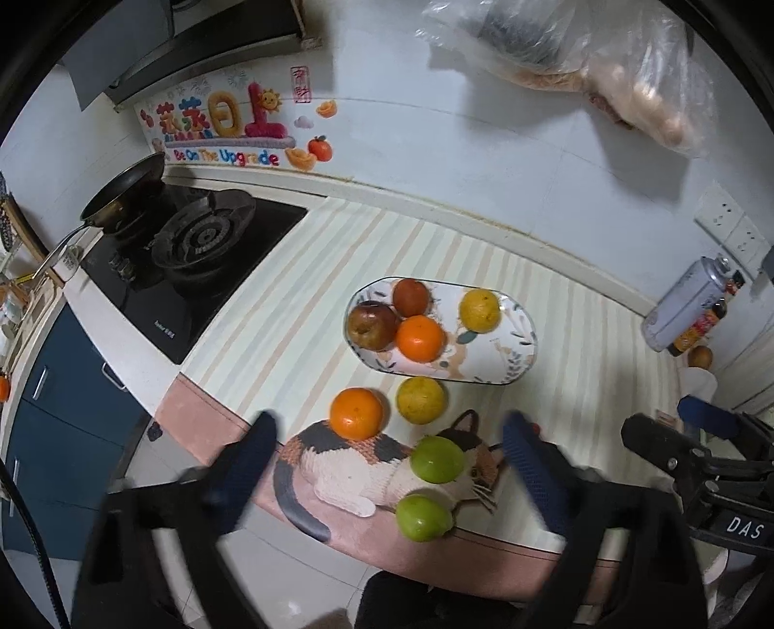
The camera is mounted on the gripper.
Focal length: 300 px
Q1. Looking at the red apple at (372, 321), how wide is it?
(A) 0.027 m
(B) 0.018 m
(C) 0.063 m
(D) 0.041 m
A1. (C) 0.063 m

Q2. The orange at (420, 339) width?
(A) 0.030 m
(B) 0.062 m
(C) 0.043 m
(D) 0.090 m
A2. (B) 0.062 m

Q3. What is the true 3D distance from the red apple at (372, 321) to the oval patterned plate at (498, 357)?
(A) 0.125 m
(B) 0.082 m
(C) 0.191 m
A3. (C) 0.191 m

